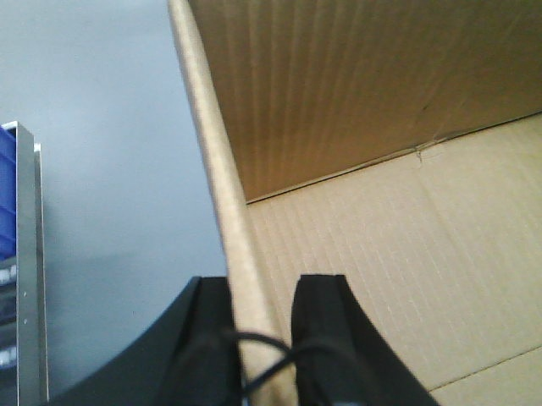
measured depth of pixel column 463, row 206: 12.4 inches
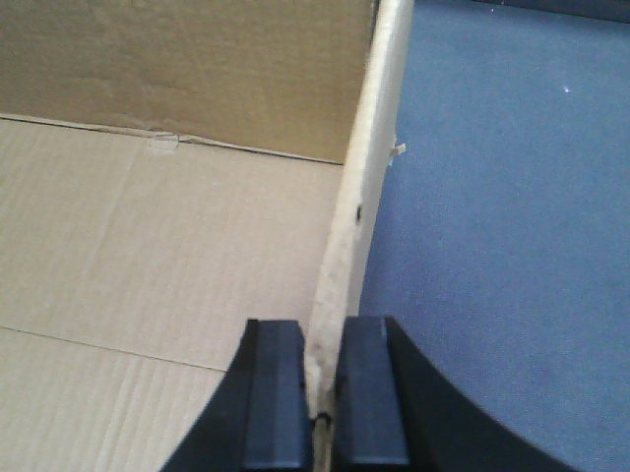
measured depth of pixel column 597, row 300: 19.4 inches
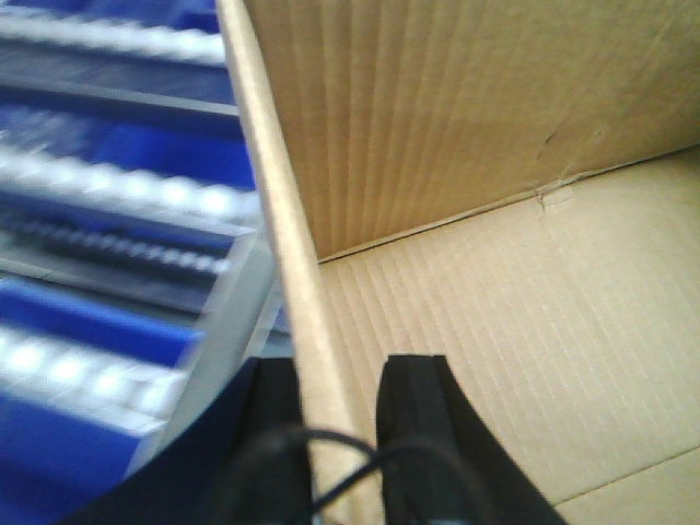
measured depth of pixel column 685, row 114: 12.0 inches
